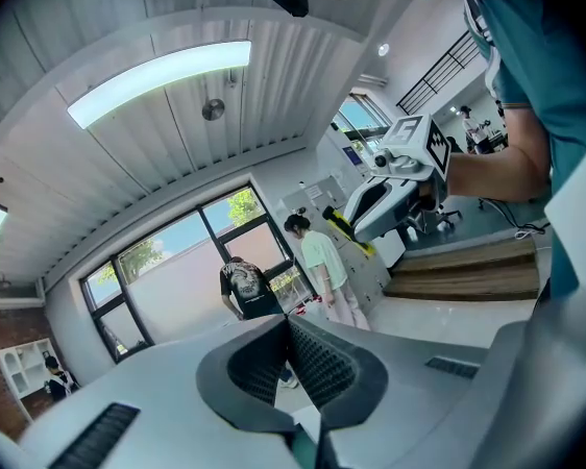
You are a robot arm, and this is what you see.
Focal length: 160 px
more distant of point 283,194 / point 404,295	point 283,194
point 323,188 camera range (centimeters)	244
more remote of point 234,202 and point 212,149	point 234,202
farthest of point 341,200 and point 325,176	point 325,176
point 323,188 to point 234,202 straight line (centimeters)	164
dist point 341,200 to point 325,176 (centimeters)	95
